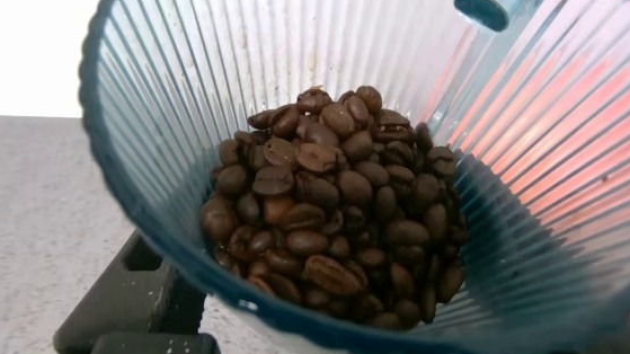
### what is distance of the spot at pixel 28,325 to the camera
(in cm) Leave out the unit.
32.5

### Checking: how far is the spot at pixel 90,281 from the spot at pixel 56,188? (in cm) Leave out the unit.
15.2

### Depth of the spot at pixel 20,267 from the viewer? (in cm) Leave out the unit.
36.5

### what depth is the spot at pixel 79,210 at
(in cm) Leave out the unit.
39.1

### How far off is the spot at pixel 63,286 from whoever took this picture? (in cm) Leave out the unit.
34.0

